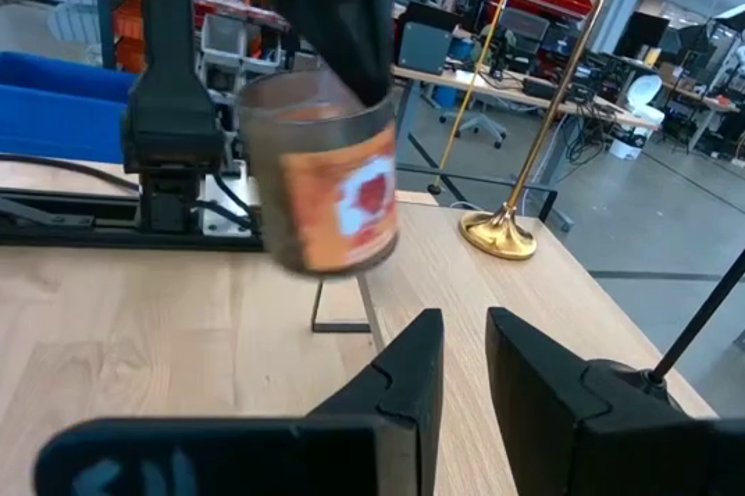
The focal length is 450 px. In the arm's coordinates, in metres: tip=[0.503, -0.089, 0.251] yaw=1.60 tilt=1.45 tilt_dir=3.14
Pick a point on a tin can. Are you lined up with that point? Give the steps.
Tin can: at (335, 164)
Where the gripper would land if it went straight down: below the image
Offset right in the image ≈ -0.049 m
Offset up in the image ≈ 0.113 m
Image right, in the arm's axes = (cos(yaw), sin(yaw)) = (cos(1.60), sin(1.60)) = (-0.029, 1.000)
Image up, in the arm's axes = (-sin(yaw), cos(yaw)) = (-1.000, -0.029)
Move = offset right × image right + offset up × image up = -0.049 × (-0.029, 1.000) + 0.113 × (-1.000, -0.029) = (-0.112, -0.052) m
Goal = tip + move = (0.503, -0.089) + (-0.112, -0.052) = (0.391, -0.141) m
Length of the move = √((-0.112)² + (-0.052)²) = 0.123 m
Lined up (within 0.02 m)? 0.123 ≥ 0.02, so no
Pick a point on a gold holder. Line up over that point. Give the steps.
Gold holder: at (492, 232)
Where the gripper would land if it went straight down: below the image
Offset right in the image ≈ 0.071 m
Offset up in the image ≈ 0.241 m
Image right, in the arm's axes = (cos(yaw), sin(yaw)) = (cos(1.60), sin(1.60)) = (-0.029, 1.000)
Image up, in the arm's axes = (-sin(yaw), cos(yaw)) = (-1.000, -0.029)
Move = offset right × image right + offset up × image up = 0.071 × (-0.029, 1.000) + 0.241 × (-1.000, -0.029) = (-0.243, 0.064) m
Goal = tip + move = (0.503, -0.089) + (-0.243, 0.064) = (0.260, -0.025) m
Length of the move = √((-0.243)² + 0.064²) = 0.251 m
Lined up before the move (within 0.02 m)? 0.251 ≥ 0.02, so no
